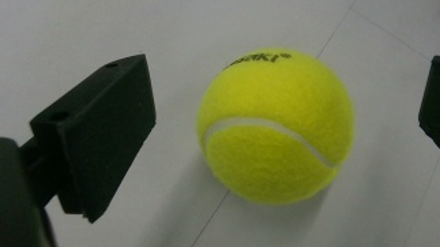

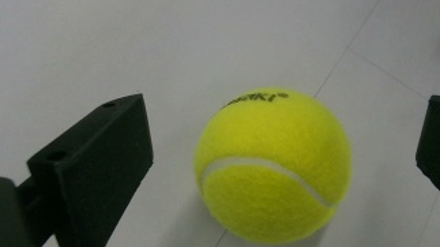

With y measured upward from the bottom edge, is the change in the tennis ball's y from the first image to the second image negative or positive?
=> negative
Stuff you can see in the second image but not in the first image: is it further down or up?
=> up
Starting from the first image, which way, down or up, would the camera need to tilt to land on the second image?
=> up
